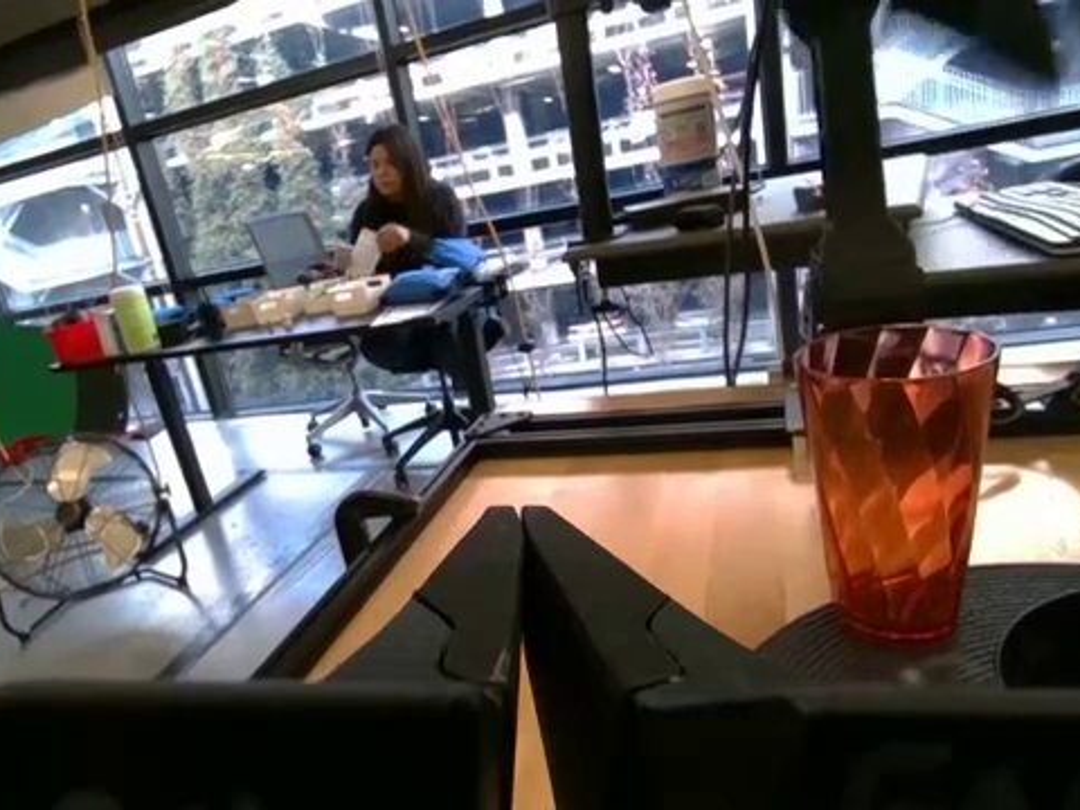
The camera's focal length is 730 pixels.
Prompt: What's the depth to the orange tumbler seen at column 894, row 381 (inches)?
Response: 13.4 inches

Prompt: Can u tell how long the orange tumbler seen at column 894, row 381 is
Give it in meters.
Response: 0.173 meters

